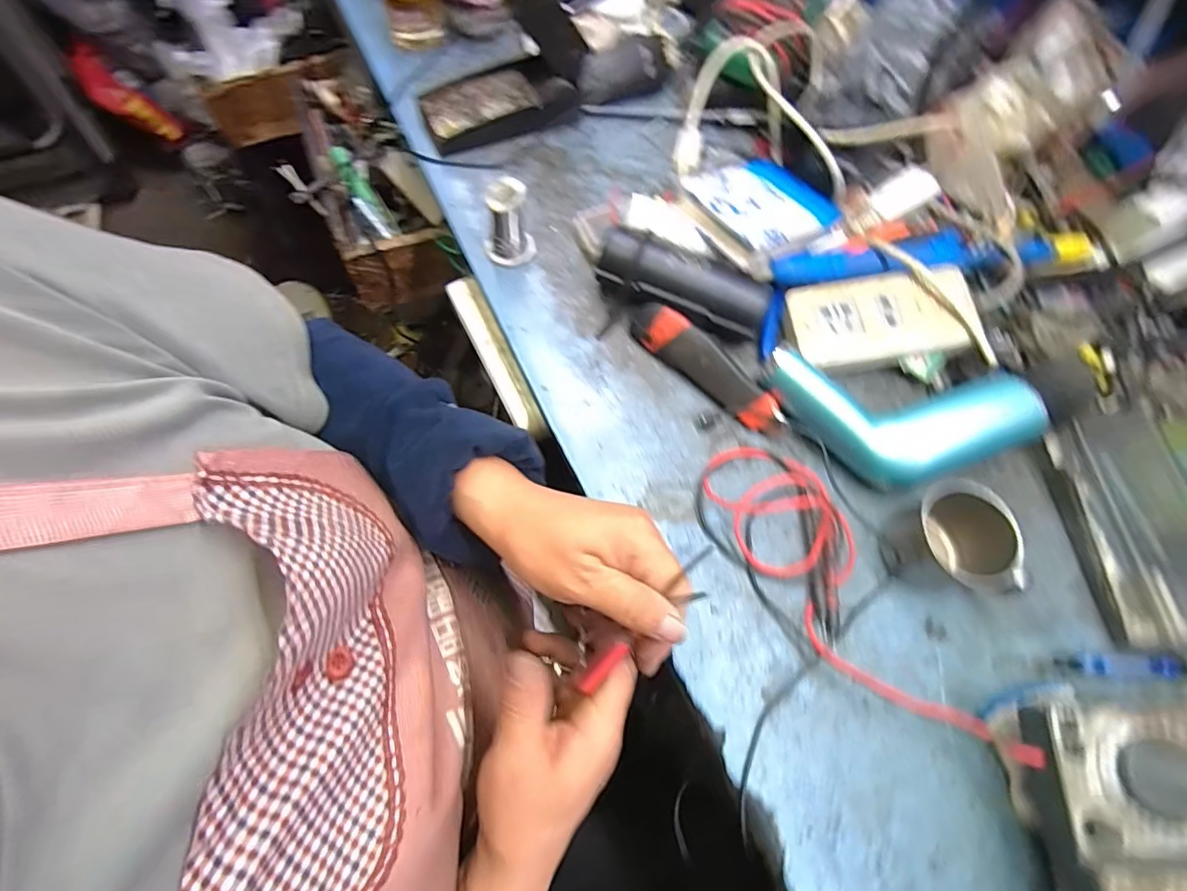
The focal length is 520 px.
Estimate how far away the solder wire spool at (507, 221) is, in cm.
46.9
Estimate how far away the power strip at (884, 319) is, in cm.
45.1
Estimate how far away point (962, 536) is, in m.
0.35
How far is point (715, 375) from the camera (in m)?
0.42
